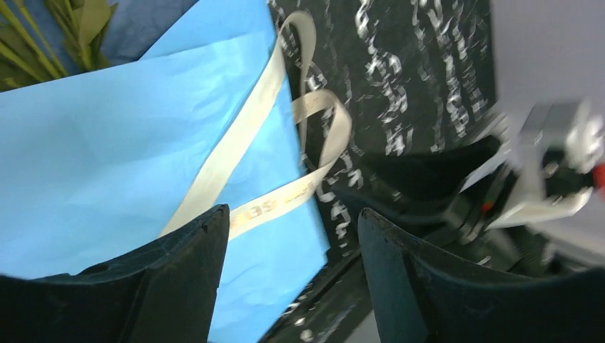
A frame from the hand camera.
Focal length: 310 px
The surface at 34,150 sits 17 centimeters from the camera.
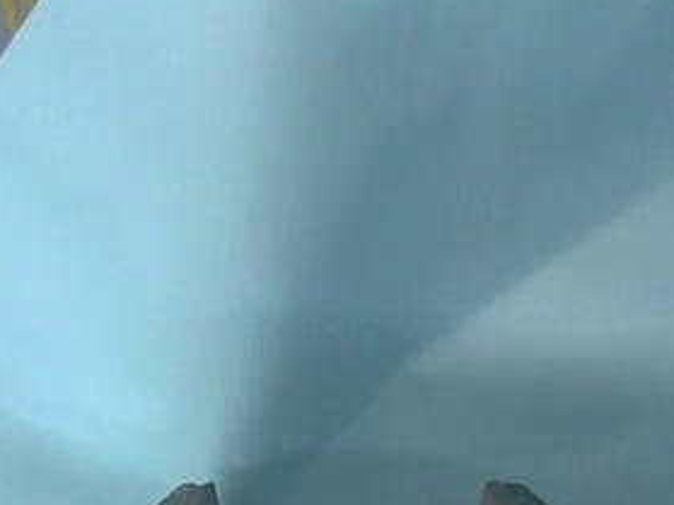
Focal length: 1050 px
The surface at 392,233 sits 16 centimeters from the camera.
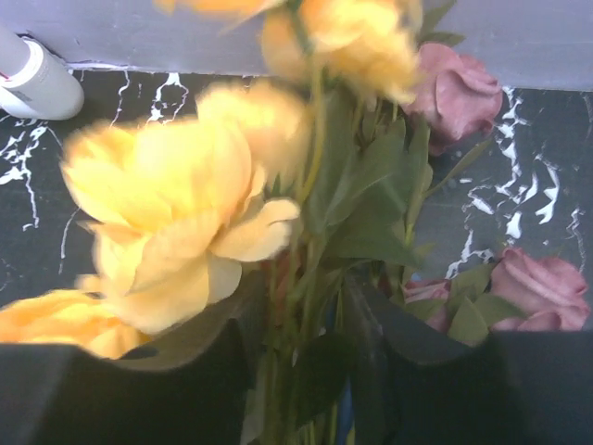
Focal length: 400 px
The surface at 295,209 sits 12 centimeters from the camera.
